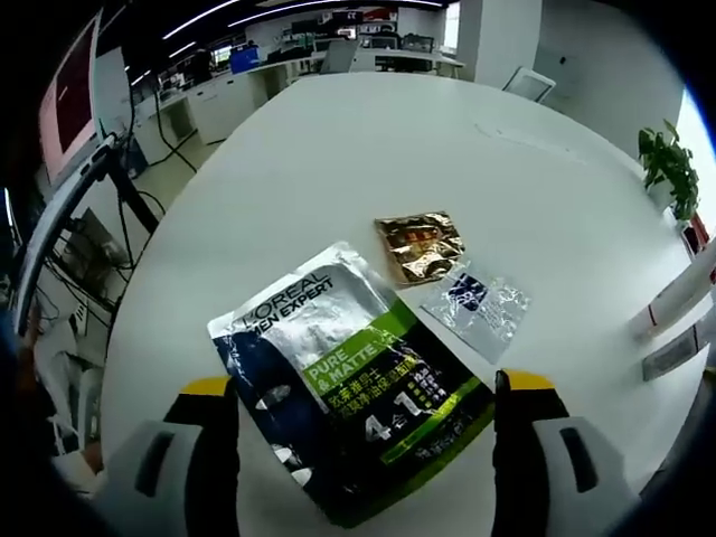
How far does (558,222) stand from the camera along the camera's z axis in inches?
7.60

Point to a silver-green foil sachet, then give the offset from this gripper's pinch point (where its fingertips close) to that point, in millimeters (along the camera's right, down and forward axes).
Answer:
(349, 395), offset (-5, 20, -8)

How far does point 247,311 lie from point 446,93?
2.147 ft

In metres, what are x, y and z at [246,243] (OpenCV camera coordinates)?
(-0.099, -0.021, 0.183)

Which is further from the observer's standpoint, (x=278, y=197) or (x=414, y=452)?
(x=278, y=197)

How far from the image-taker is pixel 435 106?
0.379m

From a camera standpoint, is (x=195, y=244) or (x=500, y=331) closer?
(x=500, y=331)

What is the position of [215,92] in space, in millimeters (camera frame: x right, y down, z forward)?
(-1441, -1701, 1469)

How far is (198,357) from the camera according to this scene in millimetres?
127

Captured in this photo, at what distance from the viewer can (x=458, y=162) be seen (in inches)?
9.70

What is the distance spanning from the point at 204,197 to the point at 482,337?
313mm

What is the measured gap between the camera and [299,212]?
0.660 ft

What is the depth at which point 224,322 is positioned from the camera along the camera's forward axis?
142mm

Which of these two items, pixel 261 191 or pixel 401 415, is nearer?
pixel 401 415

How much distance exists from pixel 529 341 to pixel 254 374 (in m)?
0.181

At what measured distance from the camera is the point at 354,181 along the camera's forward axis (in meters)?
0.224

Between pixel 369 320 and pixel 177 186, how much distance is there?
2.323 meters

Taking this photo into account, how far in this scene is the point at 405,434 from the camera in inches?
4.03
